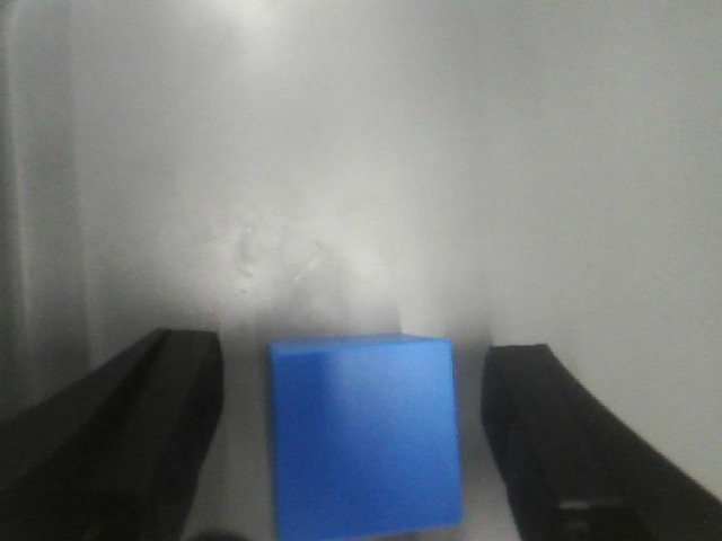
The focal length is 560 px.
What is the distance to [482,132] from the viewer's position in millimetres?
149

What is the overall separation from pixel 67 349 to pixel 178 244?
3.4 cm

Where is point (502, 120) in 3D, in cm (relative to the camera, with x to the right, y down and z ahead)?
(4.2, -3.4, 15.0)

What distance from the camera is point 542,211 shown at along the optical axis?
14.9 centimetres

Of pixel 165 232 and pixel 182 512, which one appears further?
pixel 165 232

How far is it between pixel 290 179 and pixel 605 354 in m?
0.097

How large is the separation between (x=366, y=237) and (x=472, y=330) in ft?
0.118

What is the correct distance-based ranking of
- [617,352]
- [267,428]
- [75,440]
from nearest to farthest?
1. [75,440]
2. [267,428]
3. [617,352]

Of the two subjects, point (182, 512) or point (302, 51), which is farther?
point (302, 51)

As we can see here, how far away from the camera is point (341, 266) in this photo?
0.139m

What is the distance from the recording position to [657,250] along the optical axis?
159 mm

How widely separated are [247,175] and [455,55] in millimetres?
65

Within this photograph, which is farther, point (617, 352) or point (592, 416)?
point (617, 352)

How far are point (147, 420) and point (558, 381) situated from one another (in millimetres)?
69

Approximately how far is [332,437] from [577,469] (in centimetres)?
4.2

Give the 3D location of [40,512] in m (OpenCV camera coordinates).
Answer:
(-0.035, 0.031, 0.065)

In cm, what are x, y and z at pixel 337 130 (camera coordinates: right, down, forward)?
(-0.2, -3.1, 14.5)

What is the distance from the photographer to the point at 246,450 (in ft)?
0.429

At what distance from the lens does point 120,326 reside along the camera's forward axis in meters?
0.130

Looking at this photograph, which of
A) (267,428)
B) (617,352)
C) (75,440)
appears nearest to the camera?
(75,440)

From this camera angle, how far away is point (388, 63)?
0.150 m

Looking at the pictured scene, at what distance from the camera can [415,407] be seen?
10.5cm

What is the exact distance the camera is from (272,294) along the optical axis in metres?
0.136
